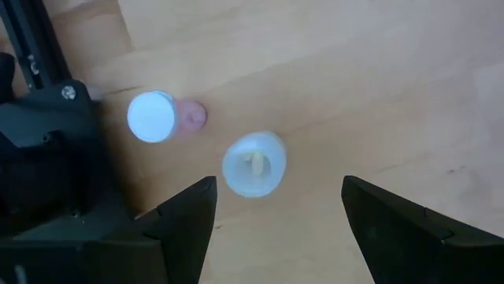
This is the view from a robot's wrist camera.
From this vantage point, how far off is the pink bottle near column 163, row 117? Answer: 13.5 centimeters
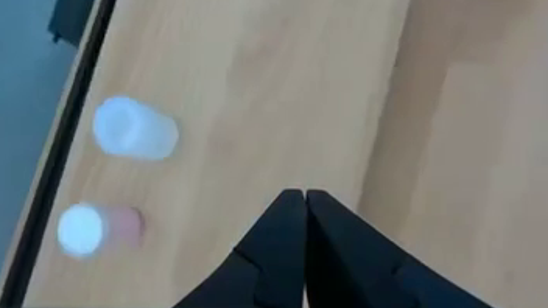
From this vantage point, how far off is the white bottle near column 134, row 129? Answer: 28.2 centimeters
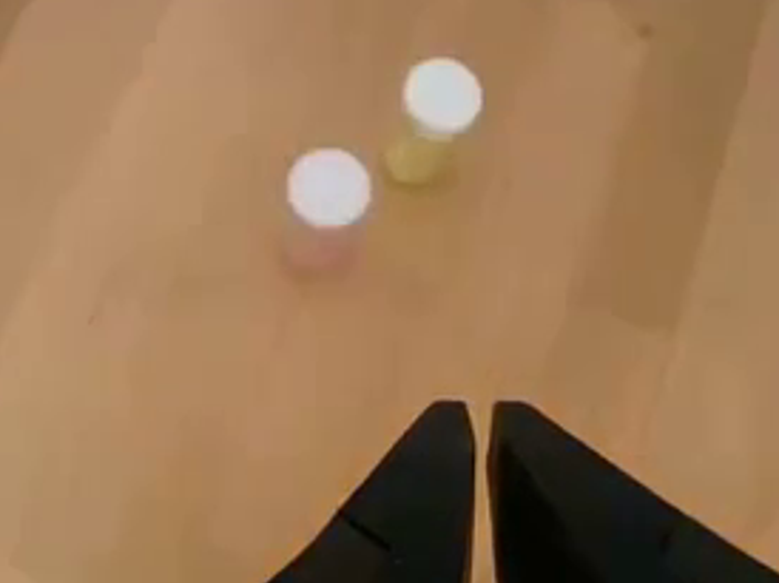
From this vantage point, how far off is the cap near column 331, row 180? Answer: 29.5 centimeters
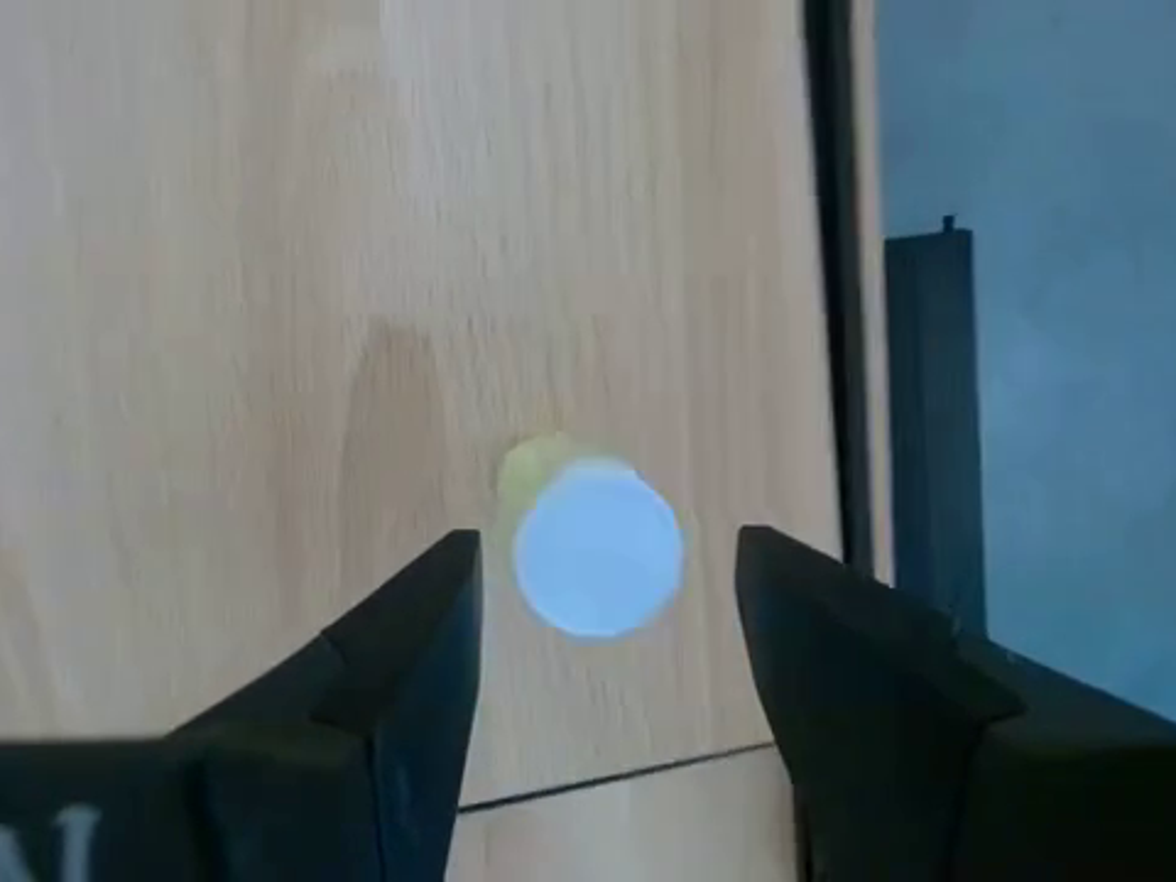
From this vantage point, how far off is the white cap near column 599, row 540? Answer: 12.2 centimeters
